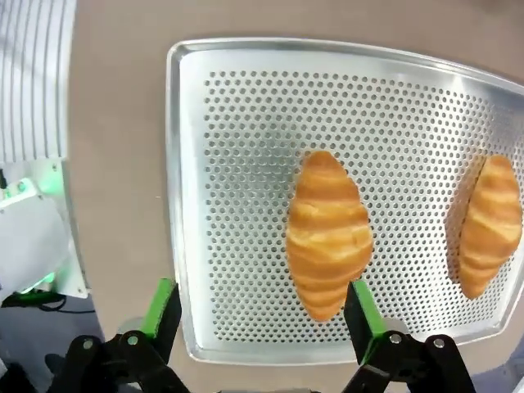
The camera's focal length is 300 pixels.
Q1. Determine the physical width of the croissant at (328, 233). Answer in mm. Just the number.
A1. 65

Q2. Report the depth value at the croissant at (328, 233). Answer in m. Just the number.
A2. 0.205

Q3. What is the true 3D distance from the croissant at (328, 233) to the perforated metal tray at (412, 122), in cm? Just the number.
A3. 12.1

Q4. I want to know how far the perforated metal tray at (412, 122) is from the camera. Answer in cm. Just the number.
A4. 22.3

